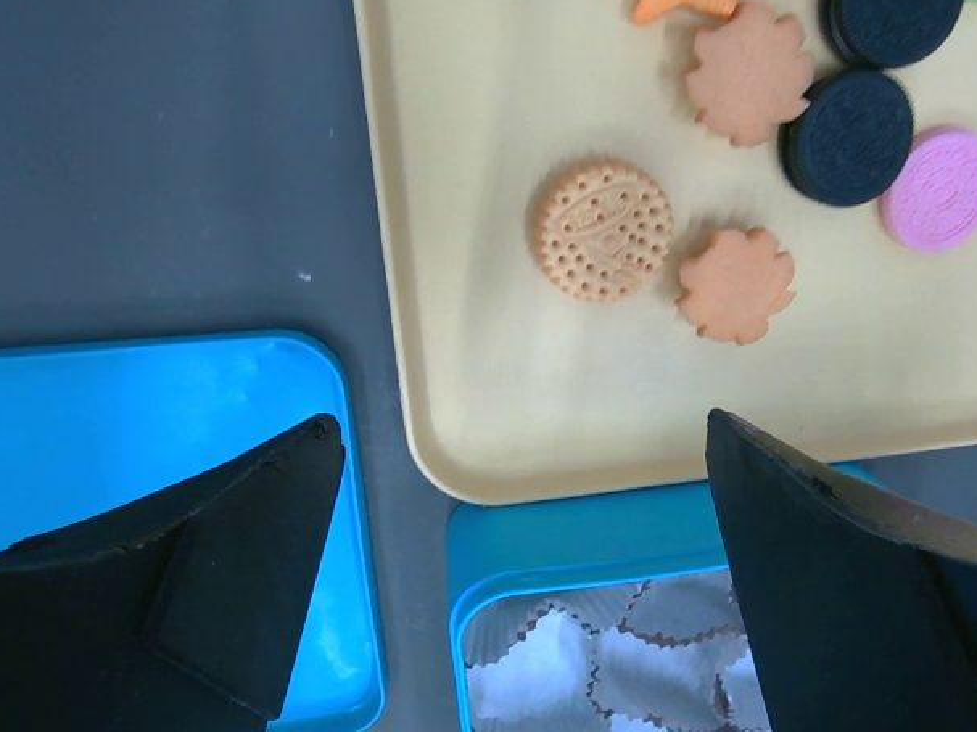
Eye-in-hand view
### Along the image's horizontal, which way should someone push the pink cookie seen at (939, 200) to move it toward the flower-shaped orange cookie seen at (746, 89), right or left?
left

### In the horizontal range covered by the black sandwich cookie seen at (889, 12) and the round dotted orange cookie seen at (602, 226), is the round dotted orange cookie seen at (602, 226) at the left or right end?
left

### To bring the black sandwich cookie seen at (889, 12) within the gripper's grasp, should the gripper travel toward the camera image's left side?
no

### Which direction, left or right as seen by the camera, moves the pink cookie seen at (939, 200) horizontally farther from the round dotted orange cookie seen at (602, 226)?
right

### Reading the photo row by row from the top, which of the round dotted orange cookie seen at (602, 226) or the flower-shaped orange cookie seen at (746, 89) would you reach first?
the flower-shaped orange cookie

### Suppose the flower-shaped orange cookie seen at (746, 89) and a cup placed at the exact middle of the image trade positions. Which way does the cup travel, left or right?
right

